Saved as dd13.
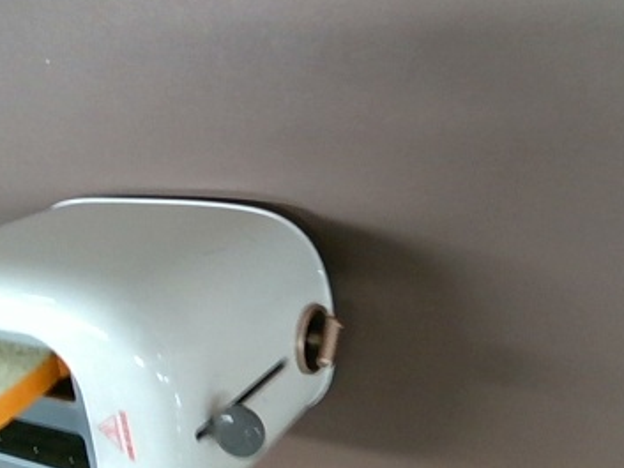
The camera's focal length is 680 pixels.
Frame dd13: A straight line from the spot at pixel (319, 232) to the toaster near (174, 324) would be 0.137 m long.
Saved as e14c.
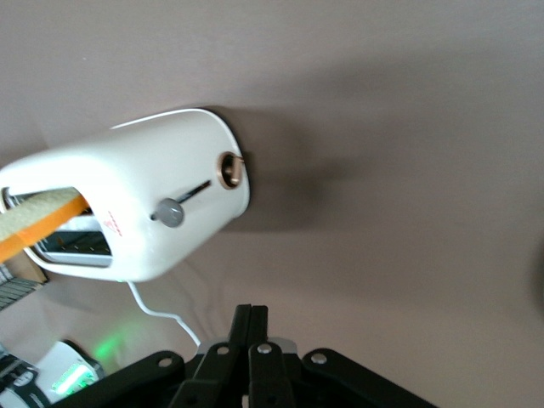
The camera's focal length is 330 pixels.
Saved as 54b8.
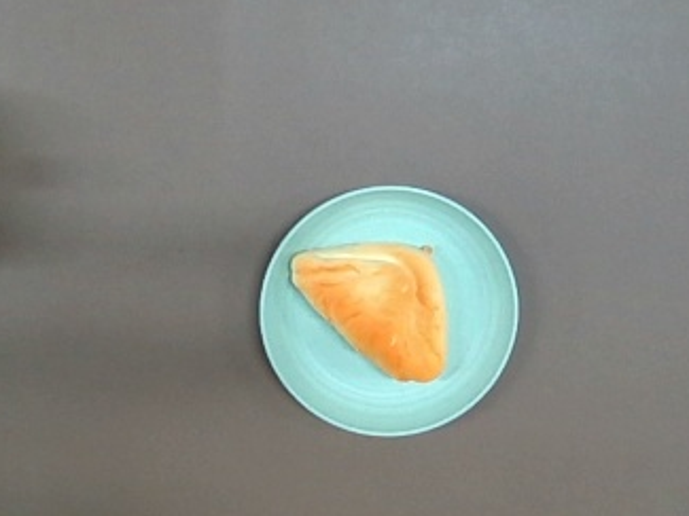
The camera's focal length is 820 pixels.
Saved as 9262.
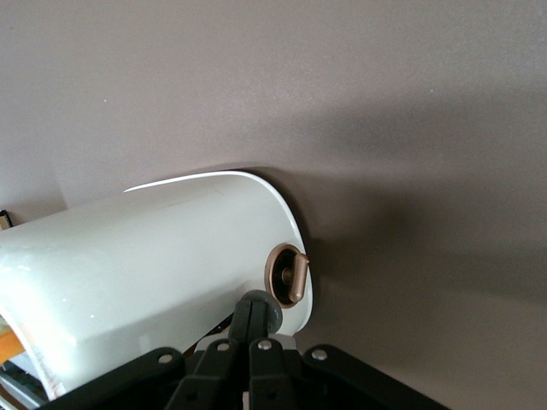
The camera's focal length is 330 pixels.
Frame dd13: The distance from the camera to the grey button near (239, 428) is 0.284 m.
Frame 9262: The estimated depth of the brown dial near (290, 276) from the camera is 0.203 m.
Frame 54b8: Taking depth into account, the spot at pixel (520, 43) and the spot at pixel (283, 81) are 0.182 m apart.
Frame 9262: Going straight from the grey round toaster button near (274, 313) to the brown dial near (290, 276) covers 0.048 m.
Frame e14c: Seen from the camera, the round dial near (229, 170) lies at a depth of 0.335 m.
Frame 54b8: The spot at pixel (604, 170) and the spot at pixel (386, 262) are 0.187 m apart.
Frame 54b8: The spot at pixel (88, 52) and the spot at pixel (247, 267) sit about 0.203 m from each other.
